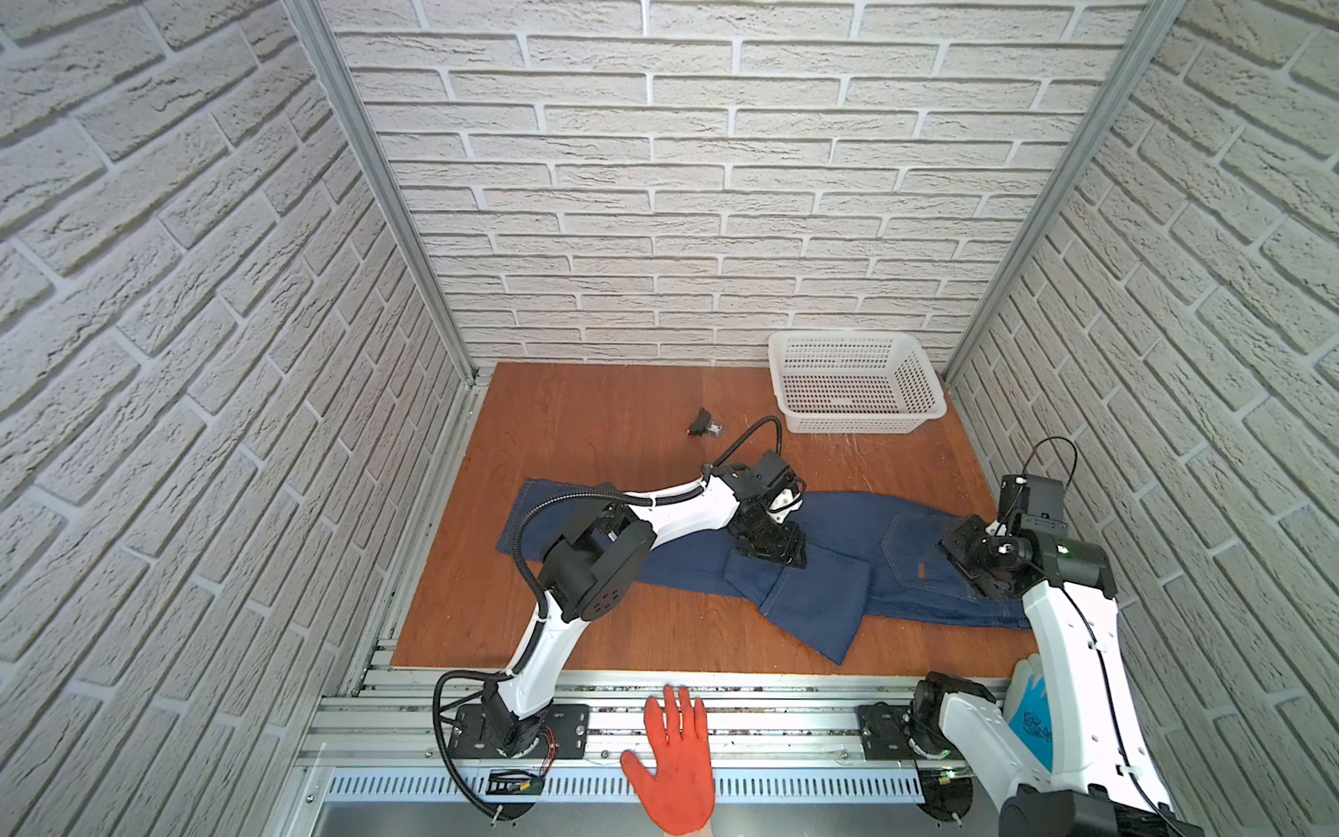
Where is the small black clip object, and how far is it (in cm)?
(702, 425), 112.1 cm
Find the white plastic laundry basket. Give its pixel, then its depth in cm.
(822, 381), 123.4 cm
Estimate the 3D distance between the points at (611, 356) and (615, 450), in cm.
27.7
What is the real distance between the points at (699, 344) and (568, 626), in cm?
79.9
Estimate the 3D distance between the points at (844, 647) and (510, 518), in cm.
64.6
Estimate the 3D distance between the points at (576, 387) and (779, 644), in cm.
72.8
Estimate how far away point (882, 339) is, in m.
1.22
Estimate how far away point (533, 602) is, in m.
0.88
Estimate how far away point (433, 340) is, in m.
1.12
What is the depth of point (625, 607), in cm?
88.1
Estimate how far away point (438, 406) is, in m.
1.14
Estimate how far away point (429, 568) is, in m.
0.92
